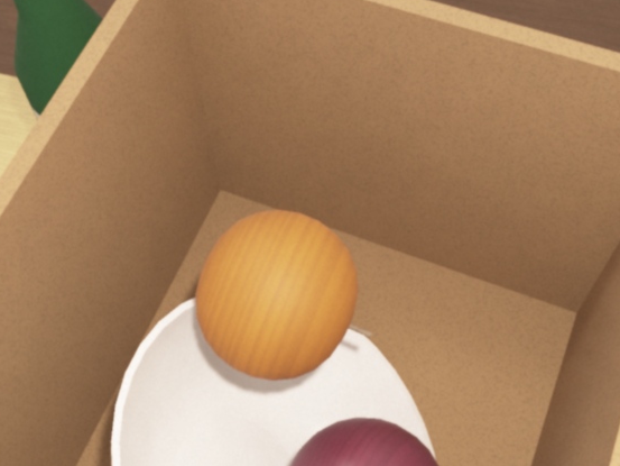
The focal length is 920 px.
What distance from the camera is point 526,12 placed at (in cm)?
173.2

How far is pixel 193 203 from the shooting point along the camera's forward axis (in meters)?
0.570

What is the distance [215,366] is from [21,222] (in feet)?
0.392

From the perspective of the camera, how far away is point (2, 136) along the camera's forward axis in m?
0.645

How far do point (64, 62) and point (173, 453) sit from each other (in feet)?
0.684

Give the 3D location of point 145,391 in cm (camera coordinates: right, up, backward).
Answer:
(-7.2, -6.9, -39.8)

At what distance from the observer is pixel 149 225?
511 millimetres

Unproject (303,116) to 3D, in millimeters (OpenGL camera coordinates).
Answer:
(-4, 64, -501)

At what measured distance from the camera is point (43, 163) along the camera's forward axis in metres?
0.374

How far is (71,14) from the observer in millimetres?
460

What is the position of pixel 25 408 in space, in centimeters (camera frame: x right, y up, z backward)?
(-13.7, -8.4, -43.5)

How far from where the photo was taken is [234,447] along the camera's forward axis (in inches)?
17.17

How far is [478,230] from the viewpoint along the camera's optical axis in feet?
1.743

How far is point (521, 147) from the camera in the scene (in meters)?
0.451

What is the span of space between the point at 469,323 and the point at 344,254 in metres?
0.211
